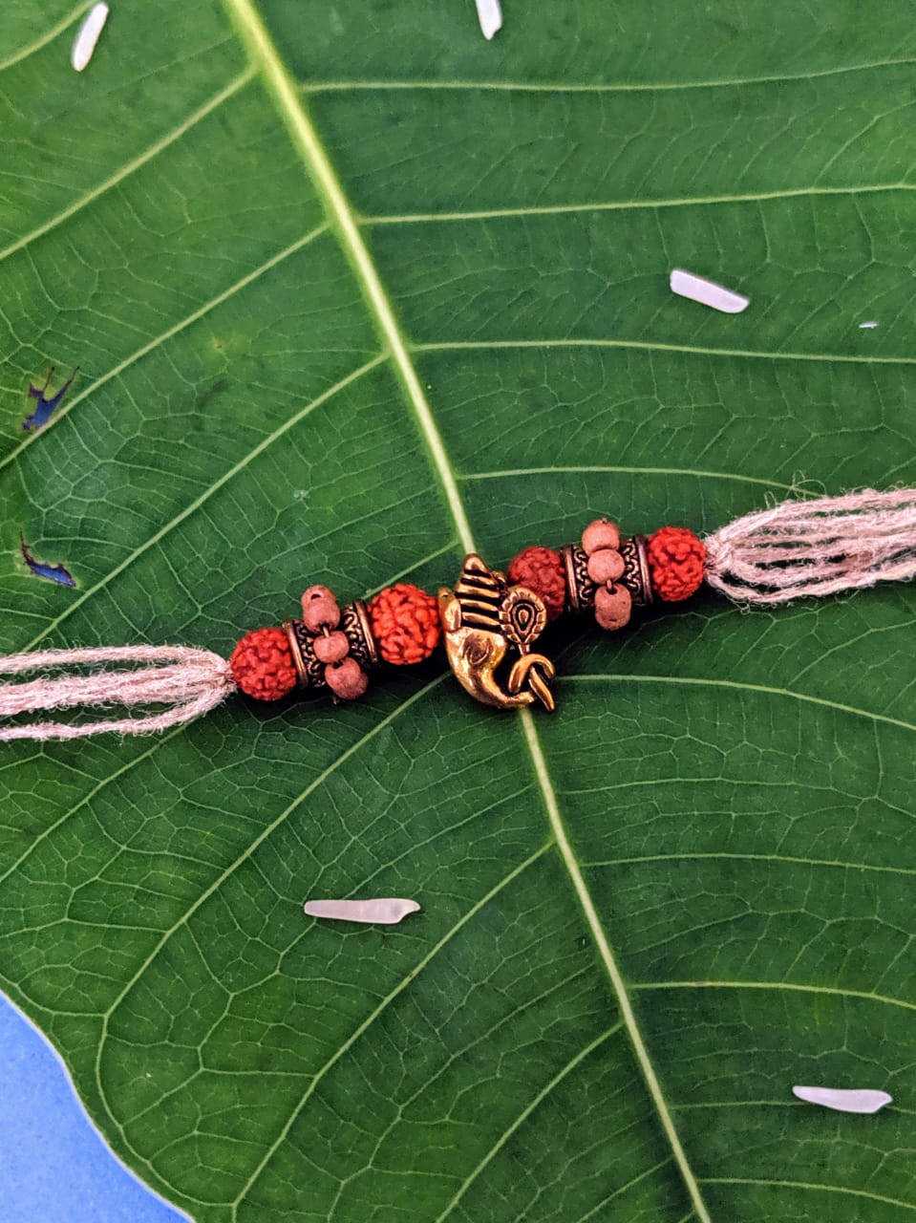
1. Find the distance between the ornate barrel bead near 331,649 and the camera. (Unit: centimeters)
15.5 cm
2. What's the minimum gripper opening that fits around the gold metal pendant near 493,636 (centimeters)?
1.0 cm
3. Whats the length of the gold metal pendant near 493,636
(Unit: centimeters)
1.5 cm
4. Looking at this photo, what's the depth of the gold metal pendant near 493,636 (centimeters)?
15.3 cm
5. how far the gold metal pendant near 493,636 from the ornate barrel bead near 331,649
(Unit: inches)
0.6 in
